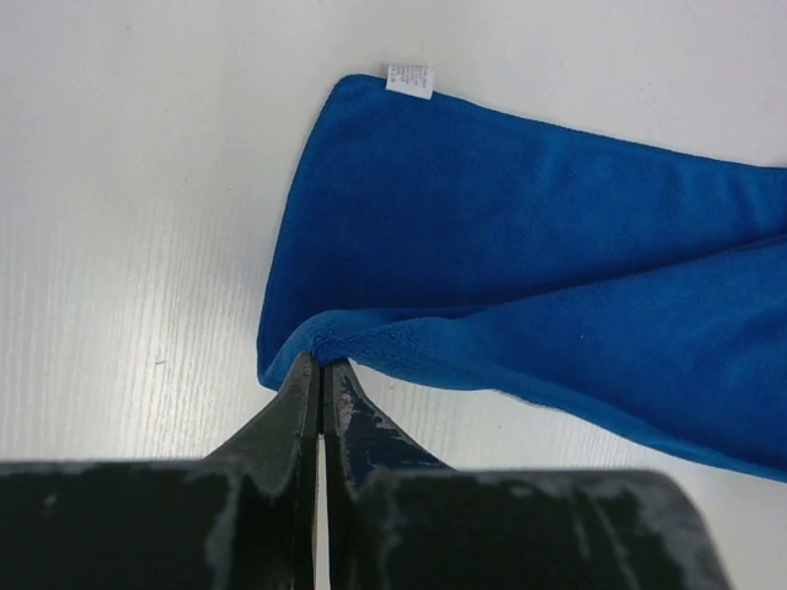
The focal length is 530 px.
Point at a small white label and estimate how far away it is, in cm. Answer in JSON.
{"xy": [411, 79], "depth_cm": 28.5}
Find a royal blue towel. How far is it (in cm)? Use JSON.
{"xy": [584, 271], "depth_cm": 30.0}
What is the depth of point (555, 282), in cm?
29.9
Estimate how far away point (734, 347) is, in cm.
31.1
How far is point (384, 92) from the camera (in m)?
0.283
